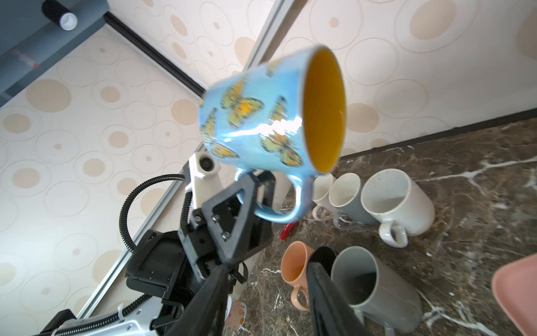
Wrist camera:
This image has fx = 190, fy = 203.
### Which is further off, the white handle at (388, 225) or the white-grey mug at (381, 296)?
The white handle.

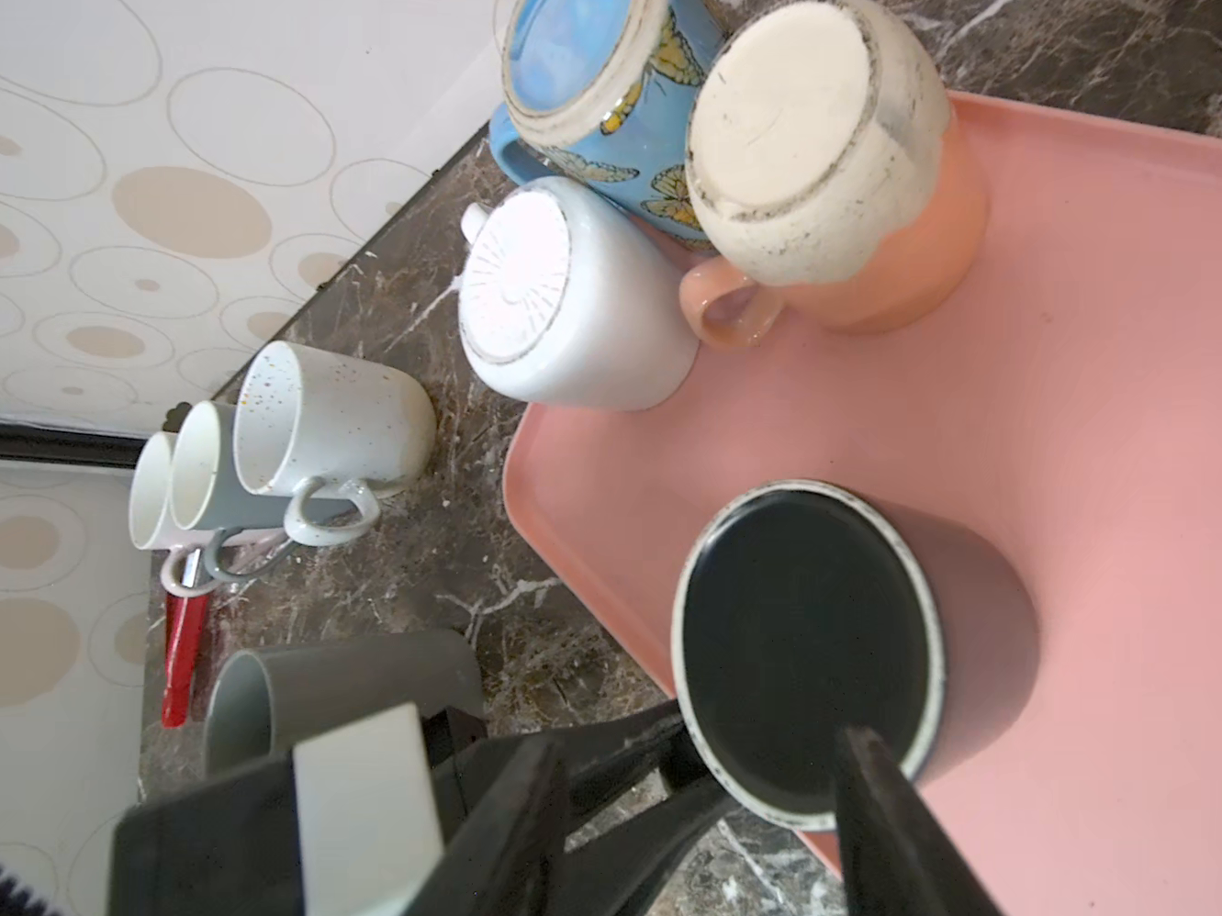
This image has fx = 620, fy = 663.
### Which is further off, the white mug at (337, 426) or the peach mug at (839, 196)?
The white mug.

